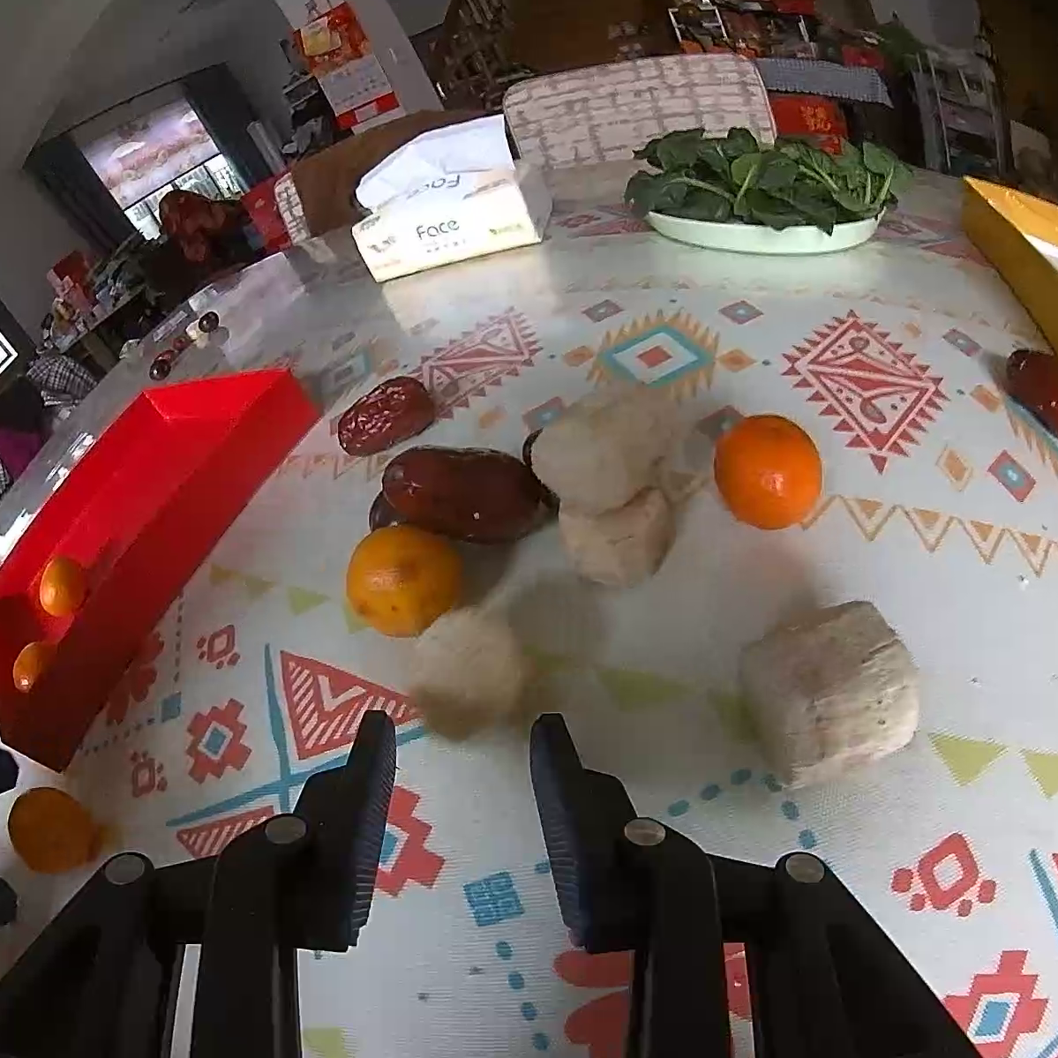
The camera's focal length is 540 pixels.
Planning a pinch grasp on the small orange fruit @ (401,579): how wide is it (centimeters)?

3.1cm

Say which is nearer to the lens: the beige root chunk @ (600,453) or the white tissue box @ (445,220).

the beige root chunk

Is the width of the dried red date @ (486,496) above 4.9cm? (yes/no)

no

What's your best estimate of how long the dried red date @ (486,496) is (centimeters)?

4.6cm

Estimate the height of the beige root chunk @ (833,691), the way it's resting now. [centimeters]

3.4cm

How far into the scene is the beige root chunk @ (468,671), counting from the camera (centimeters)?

12.0cm

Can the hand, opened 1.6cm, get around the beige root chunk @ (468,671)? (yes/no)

no

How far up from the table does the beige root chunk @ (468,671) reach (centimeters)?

2.8cm

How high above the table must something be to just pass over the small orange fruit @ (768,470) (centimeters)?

2.8cm

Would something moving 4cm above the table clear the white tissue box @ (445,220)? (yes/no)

no

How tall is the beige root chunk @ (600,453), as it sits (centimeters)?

4.4cm

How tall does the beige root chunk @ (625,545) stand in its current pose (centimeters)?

2.1cm

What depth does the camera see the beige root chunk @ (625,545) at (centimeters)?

13.4cm

